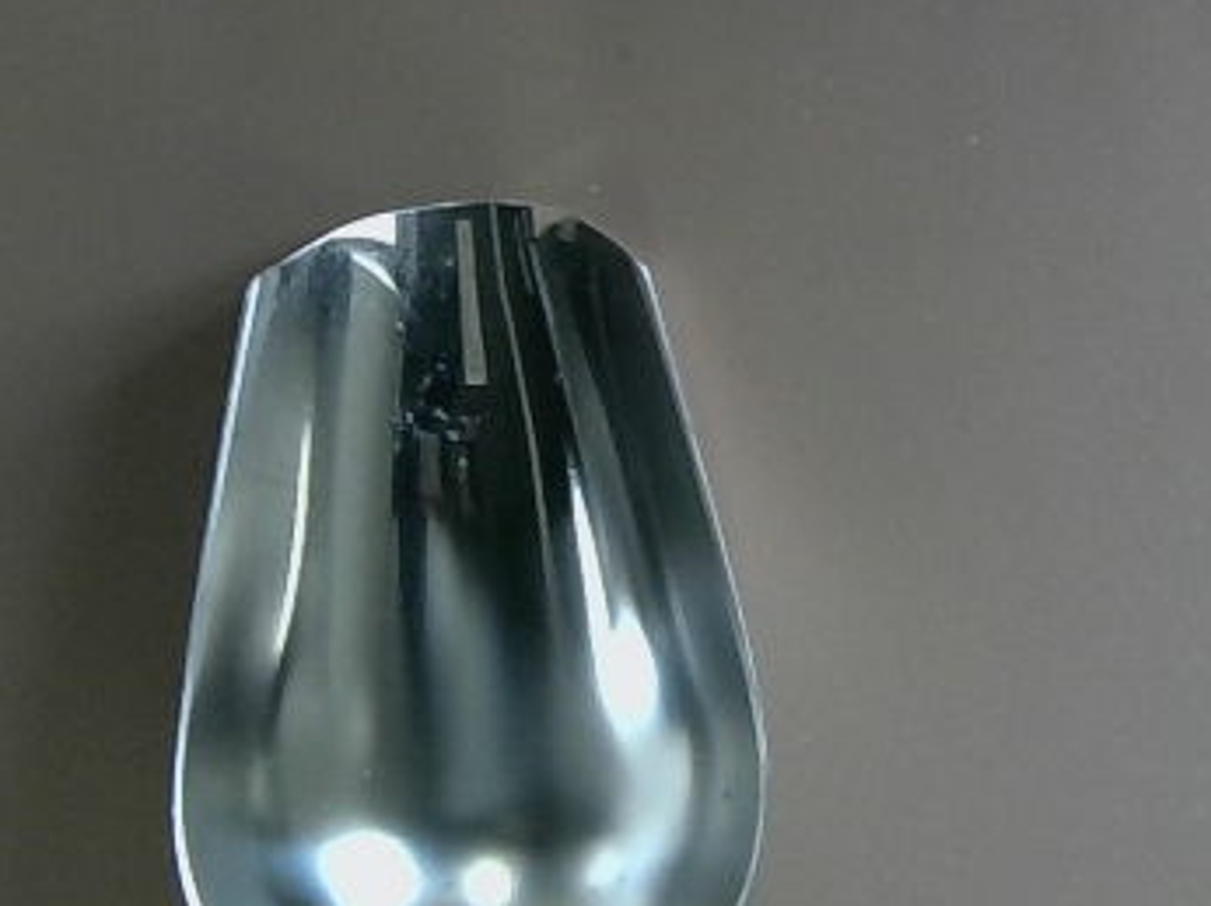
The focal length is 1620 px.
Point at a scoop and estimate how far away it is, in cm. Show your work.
Position in the image: (477, 757)
Edge pixels: (187, 668), (747, 668)
Apparent span = 747 - 187 = 560 px
Actual span ≈ 9.9 cm
Distance from the camera = focal length · actual span / apparent span = 1620 · 9.9 / 560 = 28.6 cm
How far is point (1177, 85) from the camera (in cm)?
30.0
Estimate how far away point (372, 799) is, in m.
0.284
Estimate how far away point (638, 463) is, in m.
0.287
